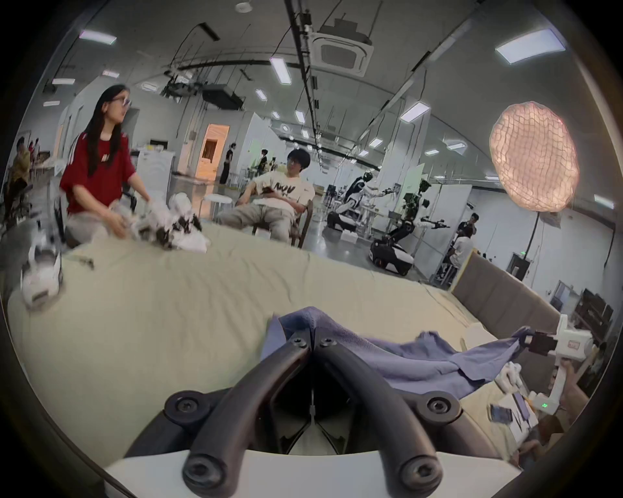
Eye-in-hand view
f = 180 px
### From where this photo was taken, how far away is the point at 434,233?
2.87 m

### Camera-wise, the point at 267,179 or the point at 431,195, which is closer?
the point at 267,179

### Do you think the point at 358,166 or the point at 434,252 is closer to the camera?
the point at 434,252

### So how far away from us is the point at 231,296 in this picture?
0.49 m

